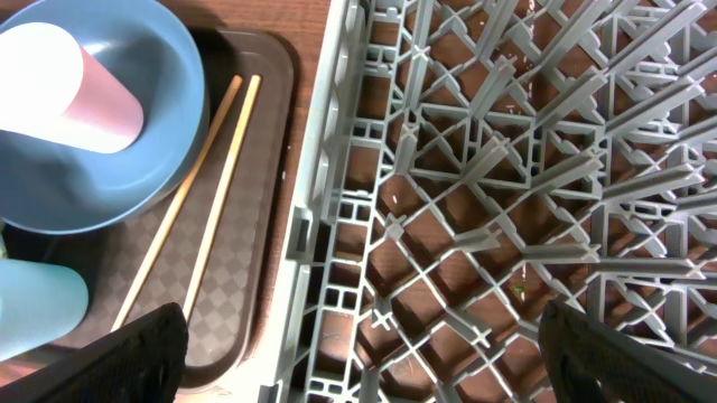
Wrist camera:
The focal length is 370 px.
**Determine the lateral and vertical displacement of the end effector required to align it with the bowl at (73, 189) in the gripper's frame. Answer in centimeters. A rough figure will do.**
left: 24 / down: 5

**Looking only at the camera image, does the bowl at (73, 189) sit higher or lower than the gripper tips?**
higher

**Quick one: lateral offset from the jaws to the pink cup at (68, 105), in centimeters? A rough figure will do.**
left: 19

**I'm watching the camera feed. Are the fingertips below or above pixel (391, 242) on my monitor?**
below

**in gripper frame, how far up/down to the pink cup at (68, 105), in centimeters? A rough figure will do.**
up: 3

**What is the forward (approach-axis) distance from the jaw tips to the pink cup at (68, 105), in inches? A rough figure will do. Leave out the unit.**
6

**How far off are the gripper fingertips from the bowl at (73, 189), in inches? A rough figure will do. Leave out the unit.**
13

